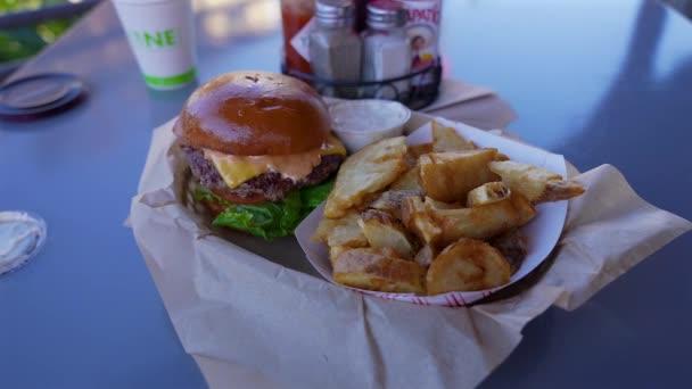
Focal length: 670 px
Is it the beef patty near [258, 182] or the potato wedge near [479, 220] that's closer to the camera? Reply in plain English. The beef patty near [258, 182] and the potato wedge near [479, 220] differ in depth, and the closer of them is the potato wedge.
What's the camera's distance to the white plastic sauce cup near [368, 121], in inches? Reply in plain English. The white plastic sauce cup near [368, 121] lies at roughly 20.0in from the camera.
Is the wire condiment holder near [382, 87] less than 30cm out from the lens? Nope
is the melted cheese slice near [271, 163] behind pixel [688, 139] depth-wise Nope
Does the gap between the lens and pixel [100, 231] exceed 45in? Nope
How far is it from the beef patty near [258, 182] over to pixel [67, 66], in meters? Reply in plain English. The vector from the beef patty near [258, 182] to pixel [67, 66] has a length of 0.371m.
